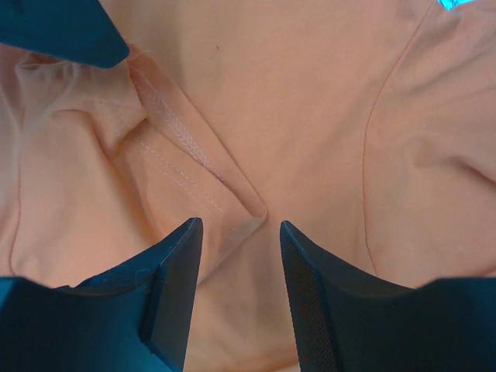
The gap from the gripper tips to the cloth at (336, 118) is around 0.086 m.
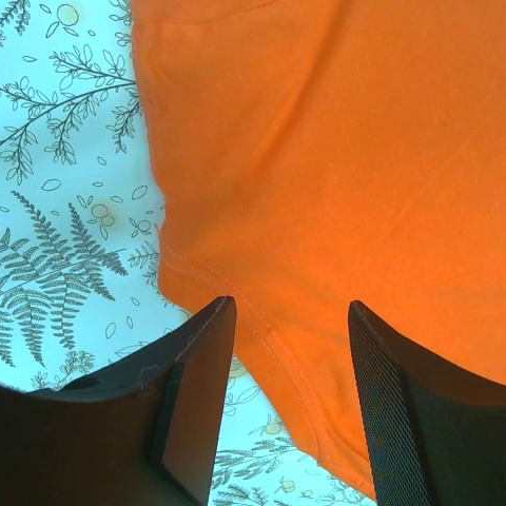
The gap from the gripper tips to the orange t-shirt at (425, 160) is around 0.133 m.
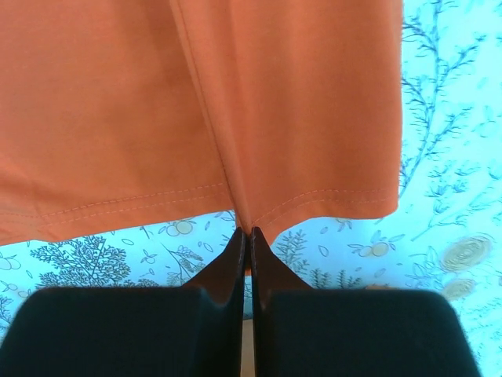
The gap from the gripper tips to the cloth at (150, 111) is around 0.074 m.
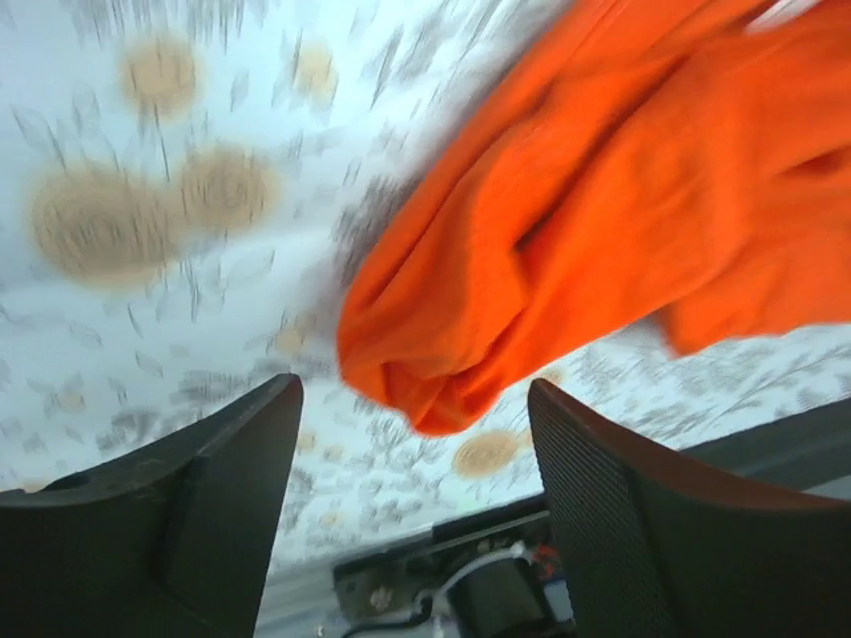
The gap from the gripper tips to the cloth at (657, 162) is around 0.112 m.
